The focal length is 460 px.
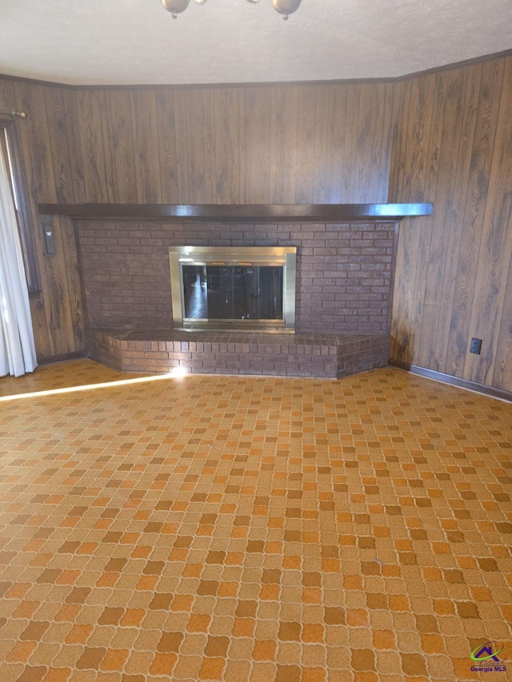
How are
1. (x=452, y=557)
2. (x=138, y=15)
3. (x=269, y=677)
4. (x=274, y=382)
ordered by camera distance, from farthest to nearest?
(x=274, y=382) > (x=138, y=15) > (x=452, y=557) > (x=269, y=677)

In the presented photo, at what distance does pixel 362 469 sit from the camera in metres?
2.61

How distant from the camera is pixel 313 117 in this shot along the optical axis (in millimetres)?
3963

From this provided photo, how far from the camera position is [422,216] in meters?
3.87

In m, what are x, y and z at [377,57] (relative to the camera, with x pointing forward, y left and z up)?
(3.28, -0.85, 2.00)

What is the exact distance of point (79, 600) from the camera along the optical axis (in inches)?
69.5

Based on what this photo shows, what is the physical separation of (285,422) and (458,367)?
1.60m

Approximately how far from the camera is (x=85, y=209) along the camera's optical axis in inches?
159

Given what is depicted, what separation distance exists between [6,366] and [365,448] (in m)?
3.15

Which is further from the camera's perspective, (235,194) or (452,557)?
(235,194)

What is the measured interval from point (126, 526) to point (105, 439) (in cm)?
92

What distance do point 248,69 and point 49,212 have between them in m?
2.07

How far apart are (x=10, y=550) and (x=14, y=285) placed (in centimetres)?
259

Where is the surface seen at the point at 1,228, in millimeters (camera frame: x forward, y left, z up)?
(3811, 2089, 925)

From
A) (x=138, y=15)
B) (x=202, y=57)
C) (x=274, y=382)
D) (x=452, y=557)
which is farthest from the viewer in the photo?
(x=274, y=382)

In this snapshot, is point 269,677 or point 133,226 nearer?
point 269,677

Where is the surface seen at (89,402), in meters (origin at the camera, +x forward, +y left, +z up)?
(3.55, 1.28, -0.47)

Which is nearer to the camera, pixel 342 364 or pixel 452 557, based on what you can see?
pixel 452 557

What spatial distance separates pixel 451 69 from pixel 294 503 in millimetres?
3310

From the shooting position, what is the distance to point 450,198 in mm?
3650

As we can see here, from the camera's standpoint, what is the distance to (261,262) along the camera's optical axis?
428 cm

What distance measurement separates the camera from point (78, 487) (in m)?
2.46

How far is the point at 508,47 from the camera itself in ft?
10.0
